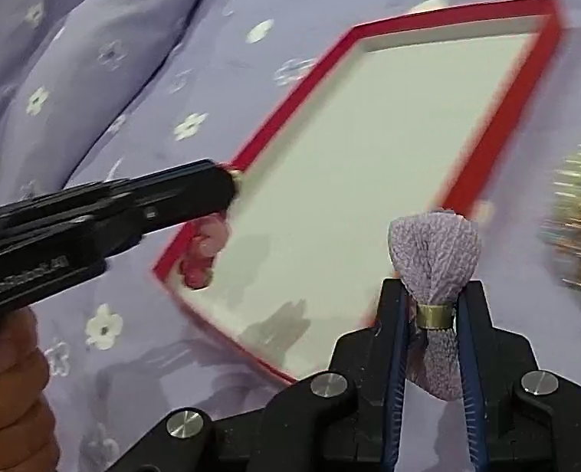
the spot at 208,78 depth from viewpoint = 0.575 m
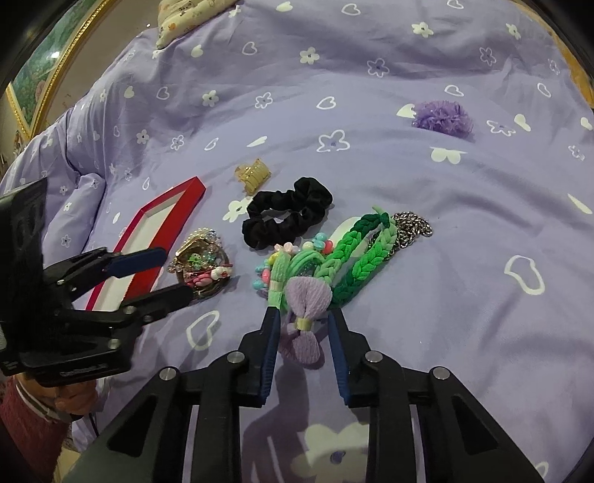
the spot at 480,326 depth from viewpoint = 0.091 m
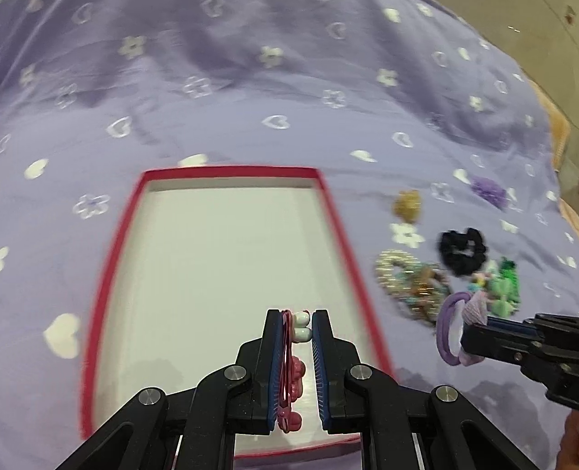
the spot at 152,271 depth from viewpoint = 0.234 m
